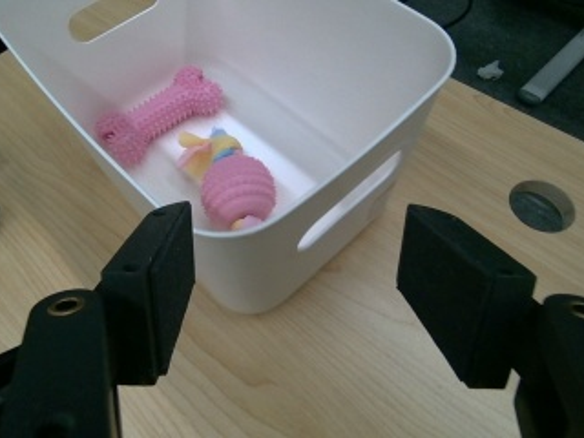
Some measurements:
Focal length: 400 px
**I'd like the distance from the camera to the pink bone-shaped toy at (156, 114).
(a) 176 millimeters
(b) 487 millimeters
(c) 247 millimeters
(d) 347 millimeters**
d

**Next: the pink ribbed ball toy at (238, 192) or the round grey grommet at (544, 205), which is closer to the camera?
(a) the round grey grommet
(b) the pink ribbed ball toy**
b

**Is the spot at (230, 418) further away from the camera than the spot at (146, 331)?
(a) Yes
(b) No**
a

